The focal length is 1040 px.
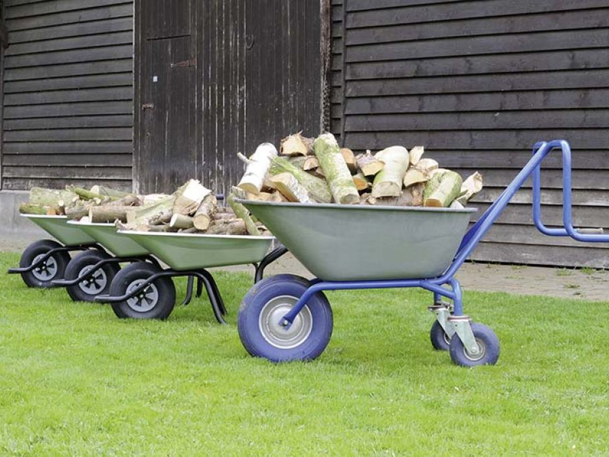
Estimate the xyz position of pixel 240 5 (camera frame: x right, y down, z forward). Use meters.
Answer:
(-0.66, -2.29, 10.66)

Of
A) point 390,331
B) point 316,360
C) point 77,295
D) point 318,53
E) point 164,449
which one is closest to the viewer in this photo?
point 164,449

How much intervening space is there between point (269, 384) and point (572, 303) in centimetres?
289

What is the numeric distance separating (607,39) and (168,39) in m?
5.09

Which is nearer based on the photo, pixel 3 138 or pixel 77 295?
pixel 77 295

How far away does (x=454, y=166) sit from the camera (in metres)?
9.04

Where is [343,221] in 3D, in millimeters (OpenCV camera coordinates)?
(157, -30, 4210)

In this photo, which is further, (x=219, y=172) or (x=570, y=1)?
(x=219, y=172)

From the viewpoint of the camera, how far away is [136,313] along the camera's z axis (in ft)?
18.7

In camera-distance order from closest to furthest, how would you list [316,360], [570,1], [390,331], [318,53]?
[316,360], [390,331], [570,1], [318,53]

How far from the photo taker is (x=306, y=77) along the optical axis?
398 inches

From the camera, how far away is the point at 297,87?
10.2m

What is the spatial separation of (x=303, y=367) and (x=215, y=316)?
1562mm

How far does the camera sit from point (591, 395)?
3.79m

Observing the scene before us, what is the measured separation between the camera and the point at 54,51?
42.3ft

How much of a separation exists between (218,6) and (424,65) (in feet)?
8.94

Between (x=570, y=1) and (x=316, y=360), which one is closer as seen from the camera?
(x=316, y=360)

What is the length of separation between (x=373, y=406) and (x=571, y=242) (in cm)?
521

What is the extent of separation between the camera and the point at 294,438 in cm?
319

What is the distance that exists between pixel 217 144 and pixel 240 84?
27.3 inches

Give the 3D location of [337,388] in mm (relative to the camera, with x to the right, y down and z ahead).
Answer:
(121, 597, 3868)

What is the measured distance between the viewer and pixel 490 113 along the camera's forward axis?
8.81 meters

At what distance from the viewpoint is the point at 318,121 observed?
9991 mm
